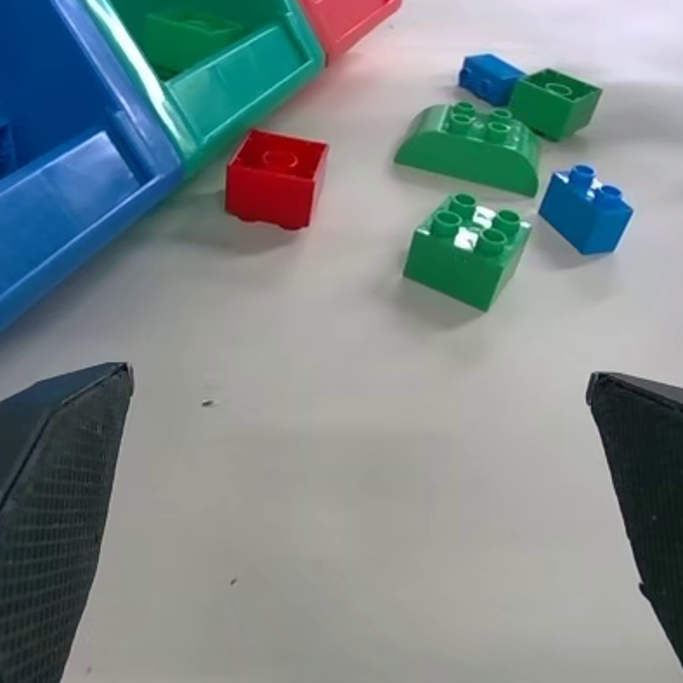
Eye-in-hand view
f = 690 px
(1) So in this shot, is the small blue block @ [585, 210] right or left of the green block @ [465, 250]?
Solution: right
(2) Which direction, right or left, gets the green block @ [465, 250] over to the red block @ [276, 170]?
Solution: left
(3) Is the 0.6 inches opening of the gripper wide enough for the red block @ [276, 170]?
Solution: no
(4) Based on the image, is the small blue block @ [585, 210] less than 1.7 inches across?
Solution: yes
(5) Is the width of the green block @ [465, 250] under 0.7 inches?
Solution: no
